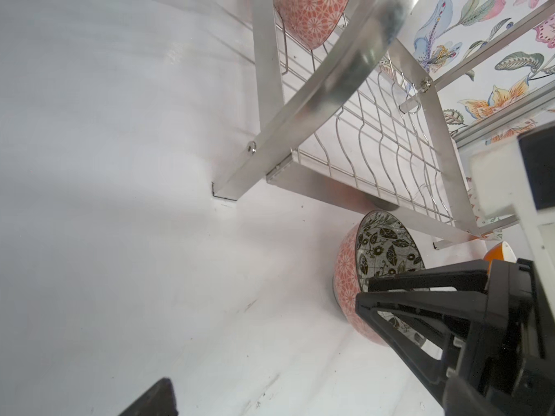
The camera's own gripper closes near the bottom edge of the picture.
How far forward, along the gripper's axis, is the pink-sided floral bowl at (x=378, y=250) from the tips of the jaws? I'd say 16.8 cm.
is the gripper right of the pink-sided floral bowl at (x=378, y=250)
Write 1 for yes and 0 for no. 0
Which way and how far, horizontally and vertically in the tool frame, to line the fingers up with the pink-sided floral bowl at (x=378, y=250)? You'd move 6.5 cm right and 4.1 cm down.
